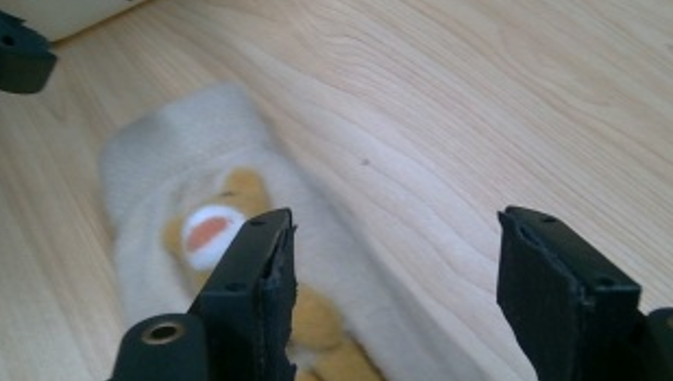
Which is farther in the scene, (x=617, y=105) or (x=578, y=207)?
(x=617, y=105)

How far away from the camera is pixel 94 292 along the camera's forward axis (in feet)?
0.697

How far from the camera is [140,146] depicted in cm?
20.5

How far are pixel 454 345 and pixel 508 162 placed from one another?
0.314ft

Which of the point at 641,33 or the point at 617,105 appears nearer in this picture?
the point at 617,105

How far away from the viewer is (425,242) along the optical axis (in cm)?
21.0

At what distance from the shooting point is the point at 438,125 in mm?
245

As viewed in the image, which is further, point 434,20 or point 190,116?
point 434,20

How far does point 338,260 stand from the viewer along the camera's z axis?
6.78 inches

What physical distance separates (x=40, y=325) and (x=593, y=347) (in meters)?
0.219

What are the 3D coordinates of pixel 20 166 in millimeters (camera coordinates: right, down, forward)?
(-165, -12, 254)

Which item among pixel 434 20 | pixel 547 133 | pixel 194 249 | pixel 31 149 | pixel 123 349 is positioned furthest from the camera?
pixel 434 20

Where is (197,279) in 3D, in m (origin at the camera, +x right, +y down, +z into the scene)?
(-0.046, 0.030, 0.158)

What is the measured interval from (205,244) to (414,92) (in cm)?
15.3

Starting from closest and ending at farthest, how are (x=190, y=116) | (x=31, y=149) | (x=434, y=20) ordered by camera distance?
(x=190, y=116) → (x=31, y=149) → (x=434, y=20)

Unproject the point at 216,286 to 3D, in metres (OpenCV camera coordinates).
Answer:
(-0.018, 0.015, 0.072)

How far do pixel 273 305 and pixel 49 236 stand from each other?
0.198 meters

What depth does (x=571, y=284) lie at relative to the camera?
7.1 cm

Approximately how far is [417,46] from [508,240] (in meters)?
0.206

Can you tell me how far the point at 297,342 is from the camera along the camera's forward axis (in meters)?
0.153

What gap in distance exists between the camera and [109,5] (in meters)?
0.305

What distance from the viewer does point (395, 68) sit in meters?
0.270

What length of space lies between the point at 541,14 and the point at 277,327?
276 mm
